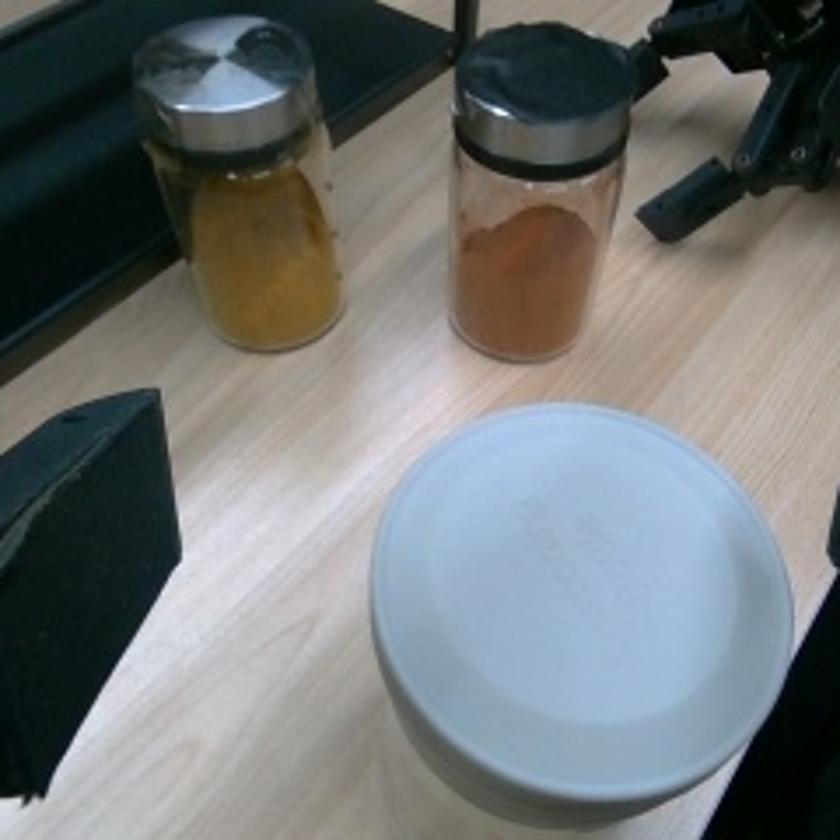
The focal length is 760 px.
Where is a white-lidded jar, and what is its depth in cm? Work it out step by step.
Position in the image: (579, 607)
Endpoints: (469, 429), (685, 789)
Apparent size = sqrt((685 - 469)**2 + (789 - 429)**2) = 420 px
Real size ~ 4.8 cm
Depth = focal length * real size / apparent size = 760 * 4.8 / 420 = 8.7 cm
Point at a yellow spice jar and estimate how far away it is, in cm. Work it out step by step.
Position in the image: (243, 187)
Endpoints: (163, 198), (325, 170)
Apparent size = sqrt((325 - 163)**2 + (198 - 170)**2) = 164 px
Real size ~ 4.7 cm
Depth = focal length * real size / apparent size = 760 * 4.7 / 164 = 21.8 cm
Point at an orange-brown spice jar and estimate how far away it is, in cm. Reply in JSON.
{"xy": [537, 194], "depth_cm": 20.9}
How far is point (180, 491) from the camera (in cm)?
23.0
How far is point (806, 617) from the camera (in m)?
0.212
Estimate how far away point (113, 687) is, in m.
0.196
